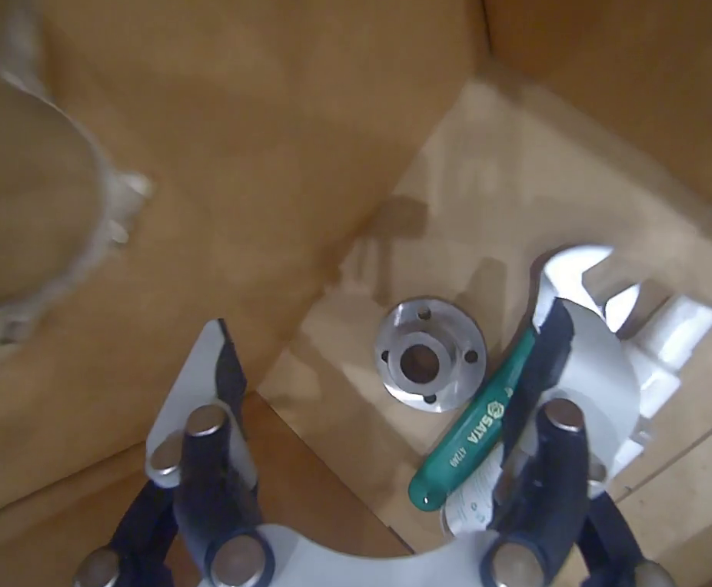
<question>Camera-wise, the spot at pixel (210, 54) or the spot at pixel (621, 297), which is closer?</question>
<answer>the spot at pixel (210, 54)</answer>
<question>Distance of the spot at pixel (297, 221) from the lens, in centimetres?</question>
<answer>approx. 14.1 cm</answer>
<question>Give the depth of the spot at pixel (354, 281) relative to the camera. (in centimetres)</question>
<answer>approx. 19.2 cm</answer>
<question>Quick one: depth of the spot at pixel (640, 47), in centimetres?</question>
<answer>approx. 9.0 cm</answer>
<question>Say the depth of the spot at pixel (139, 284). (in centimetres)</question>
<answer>approx. 10.7 cm</answer>
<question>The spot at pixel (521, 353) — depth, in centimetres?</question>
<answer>approx. 15.4 cm</answer>
